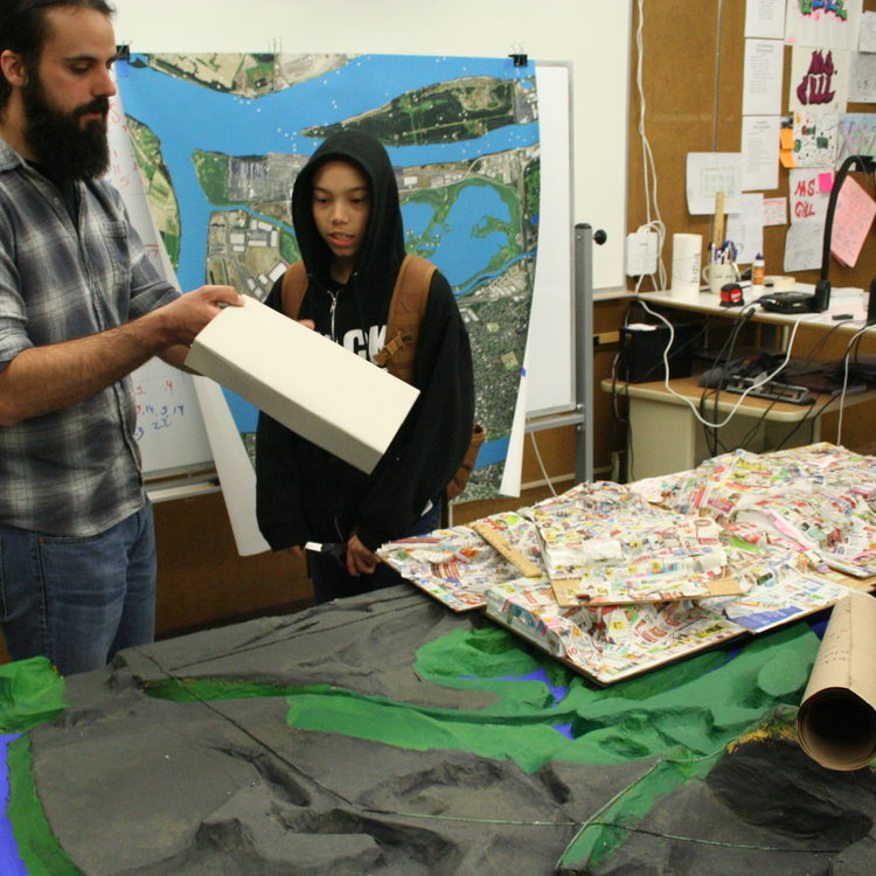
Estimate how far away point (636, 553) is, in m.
1.585
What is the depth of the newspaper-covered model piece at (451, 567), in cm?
173.0
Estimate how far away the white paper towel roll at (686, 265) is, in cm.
381.2
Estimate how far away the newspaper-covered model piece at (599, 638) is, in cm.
147.3
